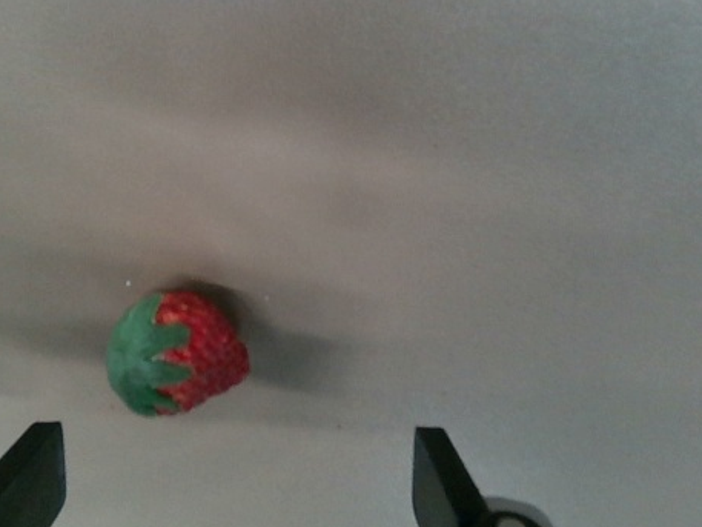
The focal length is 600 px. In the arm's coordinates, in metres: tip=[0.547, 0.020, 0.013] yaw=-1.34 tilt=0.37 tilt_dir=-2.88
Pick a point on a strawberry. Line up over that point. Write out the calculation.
Strawberry: at (175, 355)
Where the gripper would land: (246, 393)
Error right in the image ≈ -0.015 m
Error up in the image ≈ 0.034 m
Image right, in the arm's axes = (cos(yaw), sin(yaw)) = (cos(-1.34), sin(-1.34)) = (0.229, -0.973)
Image up, in the arm's axes = (-sin(yaw), cos(yaw)) = (0.973, 0.229)
Move = error right * image right + error up * image up = -0.015 * (0.229, -0.973) + 0.034 * (0.973, 0.229) = (0.030, 0.022) m
New position = tip + move = (0.547, 0.020) + (0.030, 0.022) = (0.577, 0.042) m
Length of the move = sqrt(0.030^2 + 0.022^2) = 0.037 m
Lined up already (within 0.02 m)? 0.037 >= 0.02, so no
